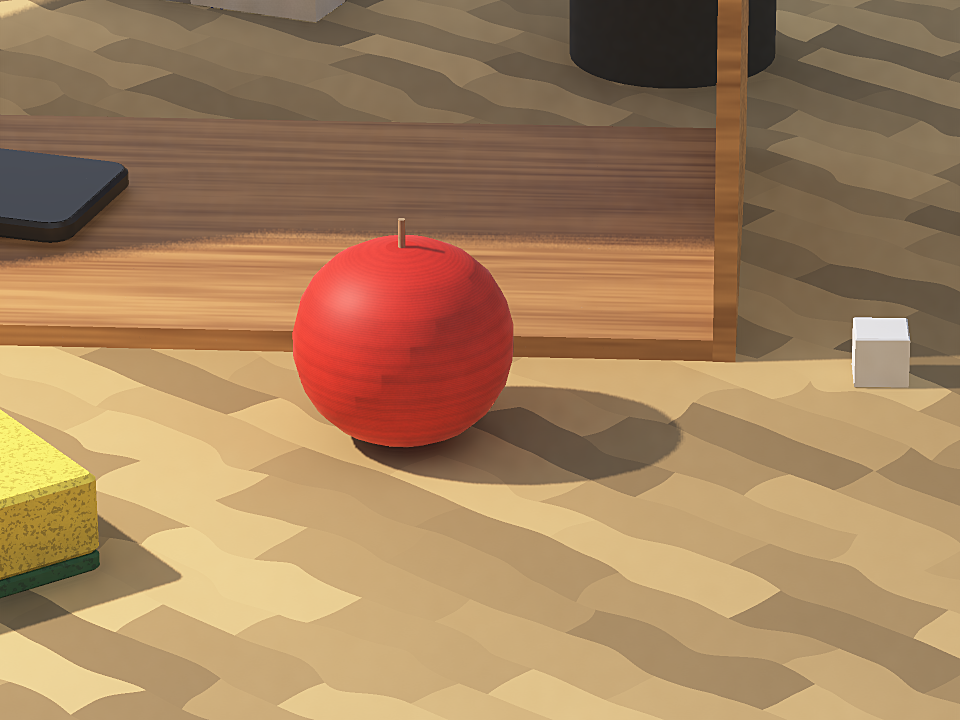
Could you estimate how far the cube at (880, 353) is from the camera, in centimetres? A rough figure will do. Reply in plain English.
Maybe 155 cm.
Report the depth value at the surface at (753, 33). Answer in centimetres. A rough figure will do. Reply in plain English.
183 cm or so.
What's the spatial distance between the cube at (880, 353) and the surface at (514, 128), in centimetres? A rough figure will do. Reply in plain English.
It's about 27 cm.
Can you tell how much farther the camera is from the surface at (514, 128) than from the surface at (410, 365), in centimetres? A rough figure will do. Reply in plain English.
Roughly 30 cm farther from the camera.
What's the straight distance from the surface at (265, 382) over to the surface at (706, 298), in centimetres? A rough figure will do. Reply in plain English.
Roughly 17 cm in a straight line.
